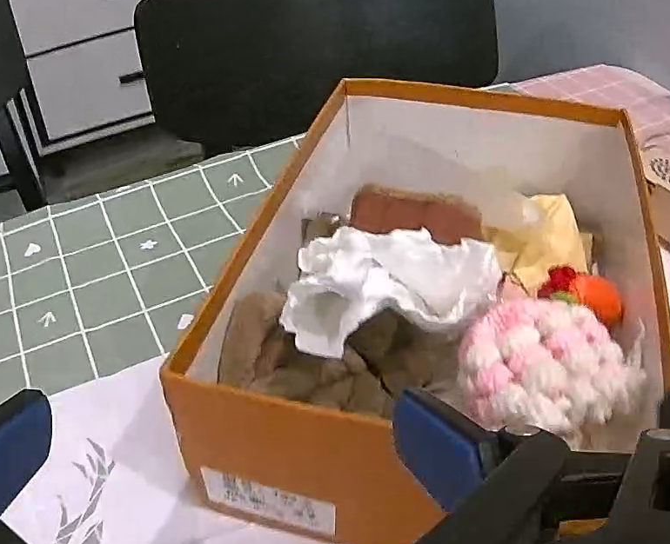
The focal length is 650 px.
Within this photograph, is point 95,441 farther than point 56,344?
No

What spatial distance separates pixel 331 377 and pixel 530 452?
0.23 m

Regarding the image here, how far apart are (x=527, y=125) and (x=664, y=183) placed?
133 mm

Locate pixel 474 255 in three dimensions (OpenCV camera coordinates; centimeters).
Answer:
(6.8, -0.8, 31.2)

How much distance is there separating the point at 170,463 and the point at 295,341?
11.9cm

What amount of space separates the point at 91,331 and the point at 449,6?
540 millimetres

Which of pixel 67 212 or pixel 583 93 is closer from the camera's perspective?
pixel 67 212

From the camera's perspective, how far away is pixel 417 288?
30.4 centimetres

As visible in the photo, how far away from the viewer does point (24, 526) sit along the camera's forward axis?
31.4 cm

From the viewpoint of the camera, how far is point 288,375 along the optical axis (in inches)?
12.46

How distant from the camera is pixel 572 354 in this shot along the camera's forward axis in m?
0.29

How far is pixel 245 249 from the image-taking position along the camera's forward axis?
0.33 metres

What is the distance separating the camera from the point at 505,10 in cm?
94.0

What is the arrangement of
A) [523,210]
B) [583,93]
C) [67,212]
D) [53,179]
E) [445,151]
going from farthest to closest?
[53,179], [583,93], [67,212], [445,151], [523,210]

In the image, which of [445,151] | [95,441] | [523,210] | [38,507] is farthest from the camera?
[445,151]

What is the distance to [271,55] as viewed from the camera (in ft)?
2.23

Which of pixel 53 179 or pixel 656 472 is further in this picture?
pixel 53 179

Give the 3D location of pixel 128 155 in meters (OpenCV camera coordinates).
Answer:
(-0.675, -0.386, 2.045)

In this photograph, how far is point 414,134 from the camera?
47.8 cm

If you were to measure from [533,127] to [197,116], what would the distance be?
0.38 metres

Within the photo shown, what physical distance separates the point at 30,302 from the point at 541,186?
39.8cm

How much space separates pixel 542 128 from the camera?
44.6 cm

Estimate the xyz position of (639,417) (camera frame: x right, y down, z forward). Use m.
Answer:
(0.139, 0.065, 0.265)
